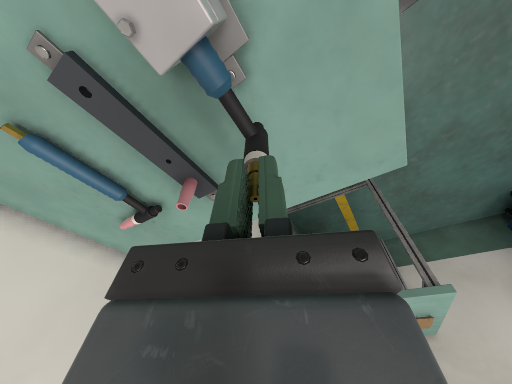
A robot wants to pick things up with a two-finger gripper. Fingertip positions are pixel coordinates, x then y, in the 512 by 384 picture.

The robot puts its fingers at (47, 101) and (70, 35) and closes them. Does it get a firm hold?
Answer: No

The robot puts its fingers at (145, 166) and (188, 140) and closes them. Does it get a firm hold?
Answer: Yes

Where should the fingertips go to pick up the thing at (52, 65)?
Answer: [[131, 149], [163, 124]]

